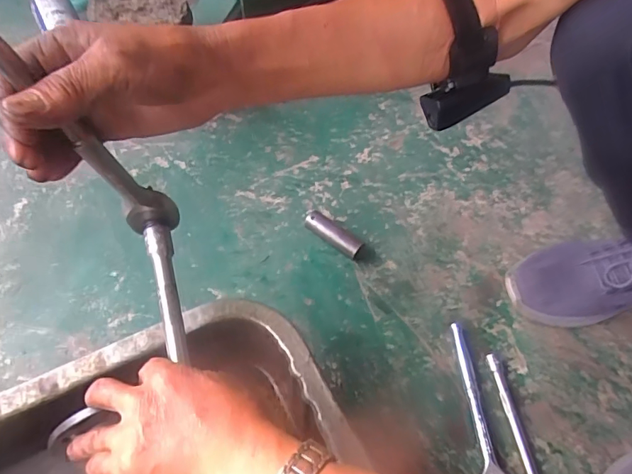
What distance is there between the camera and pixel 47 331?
1.746 ft

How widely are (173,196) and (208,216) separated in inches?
2.36

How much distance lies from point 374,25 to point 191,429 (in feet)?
0.960

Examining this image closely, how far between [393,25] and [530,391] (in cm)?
41.2

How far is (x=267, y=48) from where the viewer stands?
0.968 ft

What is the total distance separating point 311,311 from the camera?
558 mm

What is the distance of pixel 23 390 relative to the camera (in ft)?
1.281

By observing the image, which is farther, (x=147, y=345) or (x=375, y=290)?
(x=375, y=290)

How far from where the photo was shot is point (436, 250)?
1.991ft

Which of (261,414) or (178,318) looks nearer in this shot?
(261,414)

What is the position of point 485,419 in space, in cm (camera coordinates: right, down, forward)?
(17.9, 19.1, 48.9)

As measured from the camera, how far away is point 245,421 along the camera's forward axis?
1.015 feet

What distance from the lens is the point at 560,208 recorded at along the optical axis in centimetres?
64.3

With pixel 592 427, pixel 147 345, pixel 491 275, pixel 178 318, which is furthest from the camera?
pixel 491 275

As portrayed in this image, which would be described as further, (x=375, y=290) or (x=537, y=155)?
(x=537, y=155)

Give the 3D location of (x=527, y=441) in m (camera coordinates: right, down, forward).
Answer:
(0.220, 0.212, 0.481)

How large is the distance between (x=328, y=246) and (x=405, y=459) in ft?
0.851

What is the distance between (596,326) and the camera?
1.816 ft

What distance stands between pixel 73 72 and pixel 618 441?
0.579 m

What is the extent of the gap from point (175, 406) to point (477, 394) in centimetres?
32.3

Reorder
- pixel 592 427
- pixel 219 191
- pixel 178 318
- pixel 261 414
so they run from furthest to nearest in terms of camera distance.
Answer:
1. pixel 219 191
2. pixel 592 427
3. pixel 178 318
4. pixel 261 414

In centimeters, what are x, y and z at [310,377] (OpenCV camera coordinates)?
(-0.5, 12.1, 40.6)

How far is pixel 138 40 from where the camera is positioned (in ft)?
0.794
